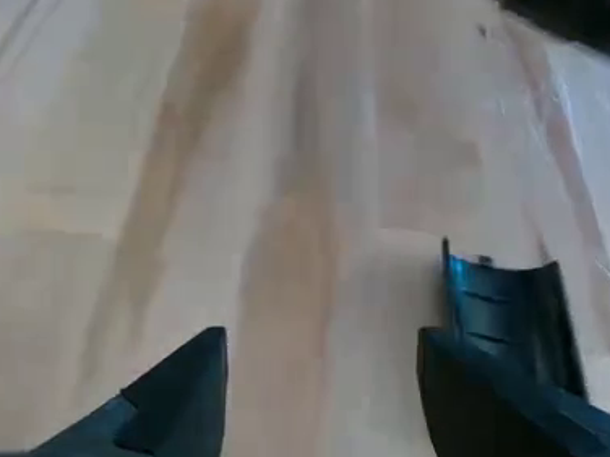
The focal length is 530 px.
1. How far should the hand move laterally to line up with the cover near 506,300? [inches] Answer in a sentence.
The lateral offset of the cover near 506,300 from the gripper fingertips is 2.5 in right.
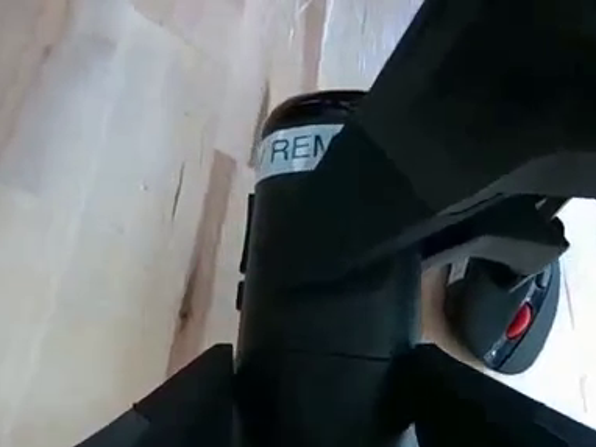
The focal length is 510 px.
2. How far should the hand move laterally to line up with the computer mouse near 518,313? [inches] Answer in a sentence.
The lateral offset of the computer mouse near 518,313 from the gripper fingertips is 3.8 in right.
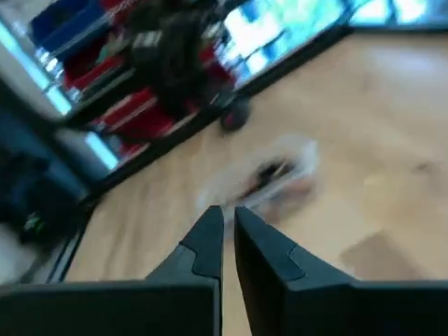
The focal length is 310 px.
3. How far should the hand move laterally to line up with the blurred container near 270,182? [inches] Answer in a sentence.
The lateral offset of the blurred container near 270,182 from the gripper fingertips is 2.9 in right.
